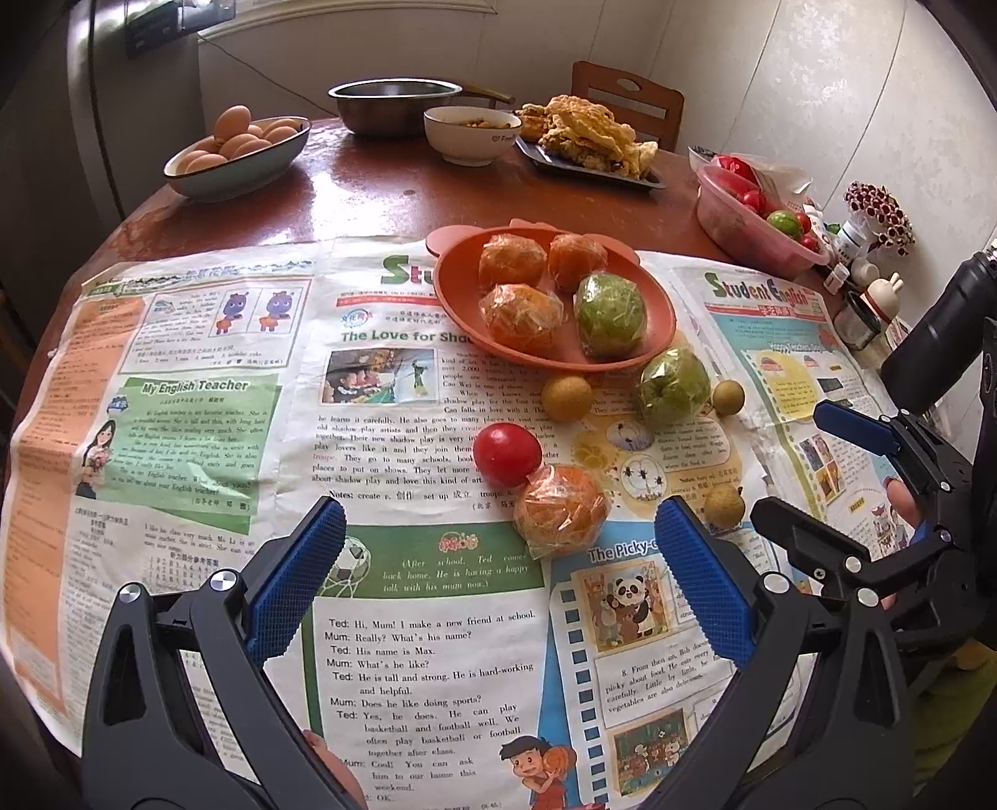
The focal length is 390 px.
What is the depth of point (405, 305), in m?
0.23
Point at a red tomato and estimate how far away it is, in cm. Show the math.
Position in the image: (506, 451)
Edges: (485, 479), (525, 429)
Apparent span = √((525 - 485)² + (479 - 429)²) = 64 px
Real span ≈ 2.8 cm
Depth = focal length × real span / apparent span = 390 × 2.8 / 64 = 17.1 cm
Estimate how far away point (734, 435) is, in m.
0.22
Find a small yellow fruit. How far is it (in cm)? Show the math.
Position in the image: (566, 397)
Edges: (541, 398), (592, 398)
Apparent span = 592 - 541 = 51 px
Real span ≈ 2.6 cm
Depth = focal length × real span / apparent span = 390 × 2.6 / 51 = 19.9 cm
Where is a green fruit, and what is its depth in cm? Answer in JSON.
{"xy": [784, 220], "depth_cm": 32.1}
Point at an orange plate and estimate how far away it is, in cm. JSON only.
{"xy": [455, 276], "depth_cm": 22.8}
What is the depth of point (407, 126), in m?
0.40
